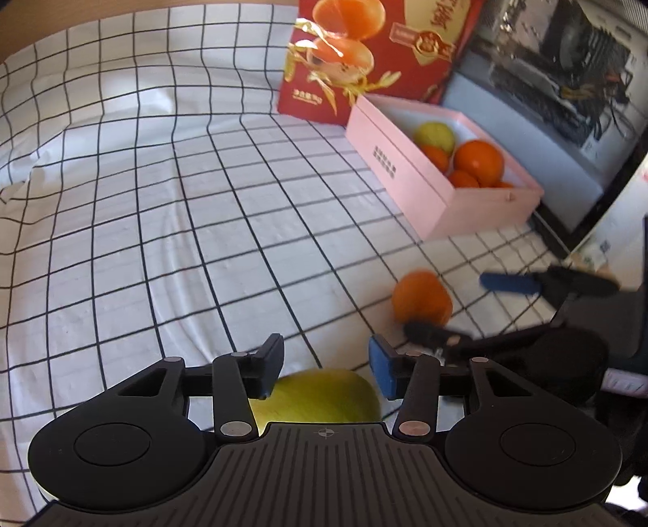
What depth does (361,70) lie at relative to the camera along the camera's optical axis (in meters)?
0.335

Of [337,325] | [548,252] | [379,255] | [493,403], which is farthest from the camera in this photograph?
[548,252]

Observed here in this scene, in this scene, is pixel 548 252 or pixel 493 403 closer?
pixel 493 403

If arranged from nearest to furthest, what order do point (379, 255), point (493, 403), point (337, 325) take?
1. point (493, 403)
2. point (337, 325)
3. point (379, 255)

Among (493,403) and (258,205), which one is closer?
(493,403)

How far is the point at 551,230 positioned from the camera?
340 mm

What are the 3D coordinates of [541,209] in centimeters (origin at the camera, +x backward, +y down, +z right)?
(-34.7, -8.3, 31.0)

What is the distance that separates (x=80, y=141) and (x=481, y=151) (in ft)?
1.602

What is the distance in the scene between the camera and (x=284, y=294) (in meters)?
0.222

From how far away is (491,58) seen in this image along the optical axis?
37.6cm

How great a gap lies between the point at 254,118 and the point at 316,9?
173 mm

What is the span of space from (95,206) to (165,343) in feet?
0.551

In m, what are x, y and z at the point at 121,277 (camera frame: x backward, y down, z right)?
(-0.197, 0.007, -0.156)

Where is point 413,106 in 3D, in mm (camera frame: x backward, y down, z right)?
(-372, -227, 126)

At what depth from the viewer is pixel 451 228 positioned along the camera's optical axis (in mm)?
289

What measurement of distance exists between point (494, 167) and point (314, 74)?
0.266 metres

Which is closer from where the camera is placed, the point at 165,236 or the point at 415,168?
the point at 165,236

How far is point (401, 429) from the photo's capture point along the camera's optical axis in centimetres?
6.1

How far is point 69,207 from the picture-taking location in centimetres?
22.1

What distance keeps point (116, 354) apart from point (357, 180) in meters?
0.288

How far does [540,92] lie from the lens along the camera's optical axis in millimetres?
324

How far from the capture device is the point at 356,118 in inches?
13.83

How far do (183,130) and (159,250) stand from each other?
7.15 inches
